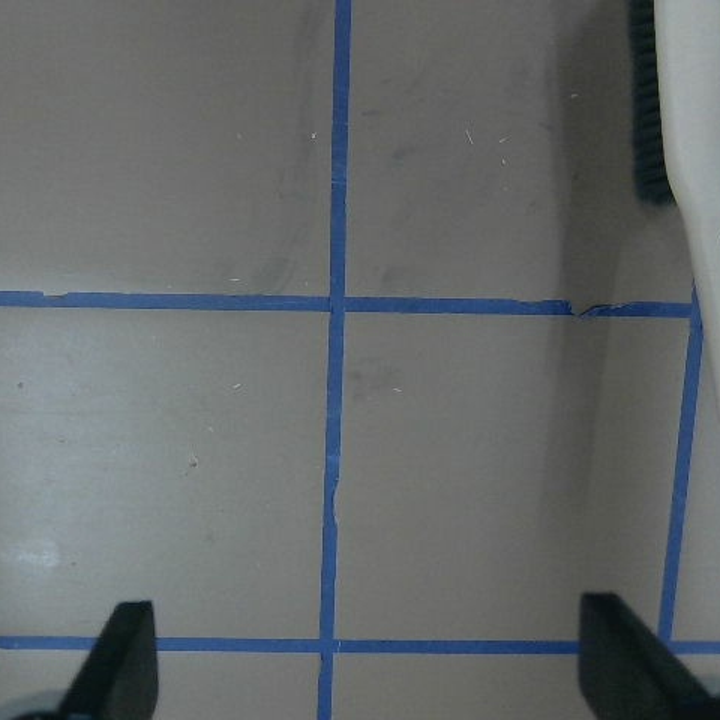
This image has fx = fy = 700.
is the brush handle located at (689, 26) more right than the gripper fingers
yes

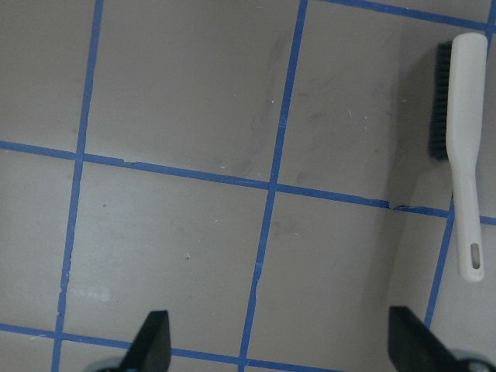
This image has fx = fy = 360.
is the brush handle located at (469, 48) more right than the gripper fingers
yes

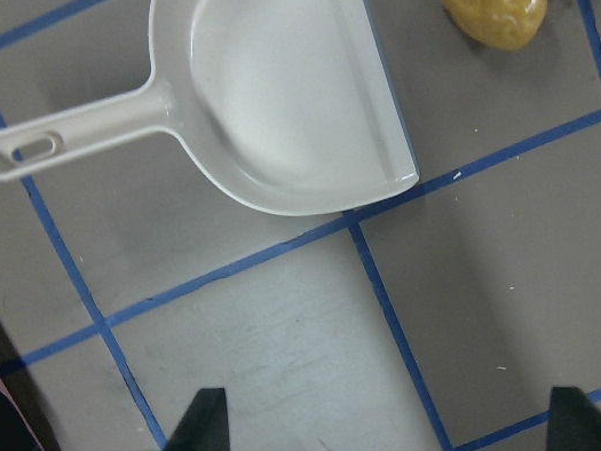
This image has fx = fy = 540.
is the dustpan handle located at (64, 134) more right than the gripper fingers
no

